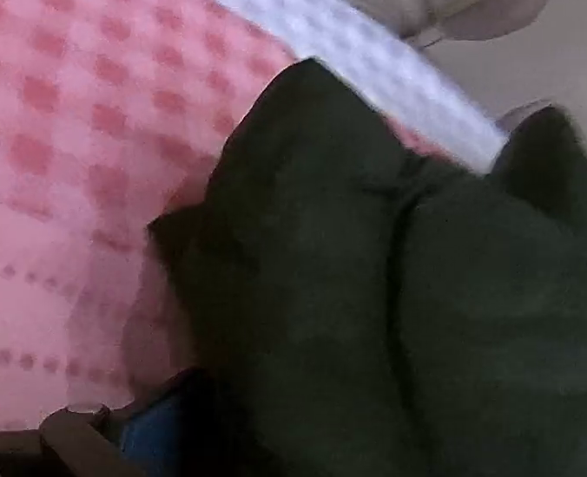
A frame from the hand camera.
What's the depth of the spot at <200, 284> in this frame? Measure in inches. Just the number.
6.1

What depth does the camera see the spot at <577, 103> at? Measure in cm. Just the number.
47.1

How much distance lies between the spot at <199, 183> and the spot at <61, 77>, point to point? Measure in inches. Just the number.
2.2

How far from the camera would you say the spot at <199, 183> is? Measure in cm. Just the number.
21.0

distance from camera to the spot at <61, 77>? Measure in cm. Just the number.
19.2

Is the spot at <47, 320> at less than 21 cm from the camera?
Yes

